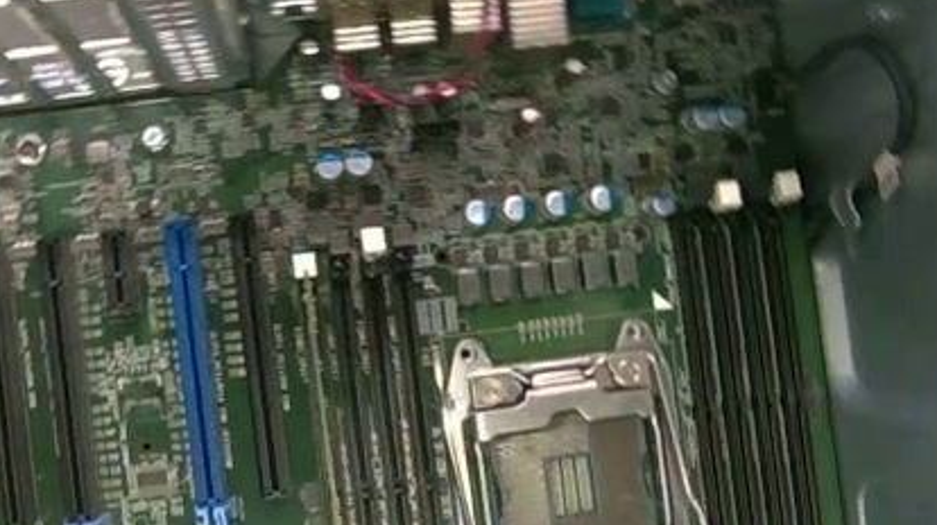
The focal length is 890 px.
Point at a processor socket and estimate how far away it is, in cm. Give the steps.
Location: (585, 523)
Opposite edges: (460, 501), (686, 466)
Span in pixels = √((686 - 460)² + (501 - 466)²) = 229 px
Actual span ≈ 7.6 cm
Depth = focal length × actual span / span in pixels = 890 × 7.6 / 229 = 29.5 cm
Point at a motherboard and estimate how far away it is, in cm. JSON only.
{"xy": [261, 388], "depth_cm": 28.4}
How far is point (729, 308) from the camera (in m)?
0.295
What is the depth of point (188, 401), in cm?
27.9
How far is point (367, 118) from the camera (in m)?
0.294
